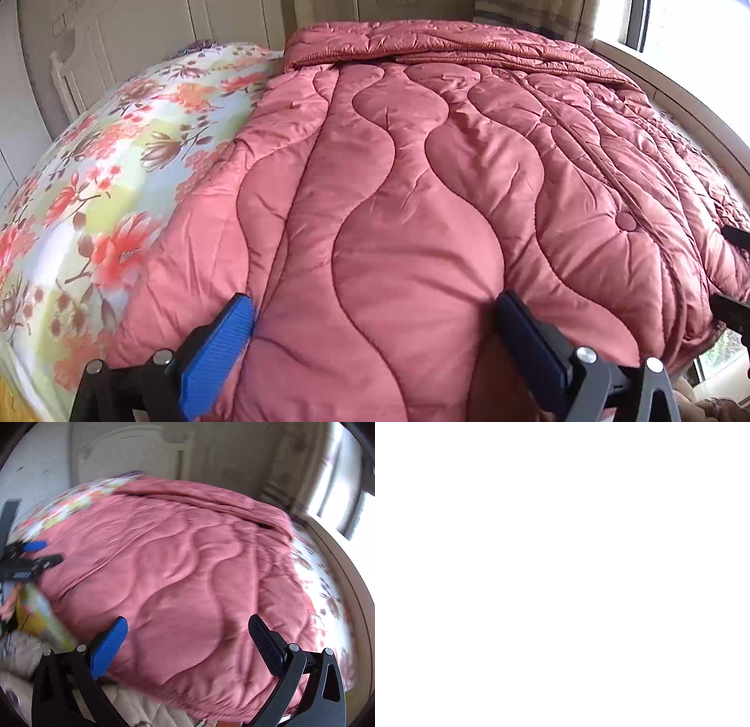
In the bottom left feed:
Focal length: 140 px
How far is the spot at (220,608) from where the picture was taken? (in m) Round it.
Roughly 0.13 m from the viewpoint.
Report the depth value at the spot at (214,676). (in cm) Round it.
It's 9 cm away.
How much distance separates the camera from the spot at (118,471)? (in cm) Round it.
I'd say 107 cm.
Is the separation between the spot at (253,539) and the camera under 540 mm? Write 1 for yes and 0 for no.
1
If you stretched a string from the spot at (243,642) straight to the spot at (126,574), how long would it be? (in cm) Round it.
Best guess: 13 cm.
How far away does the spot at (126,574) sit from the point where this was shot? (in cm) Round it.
Approximately 14 cm.
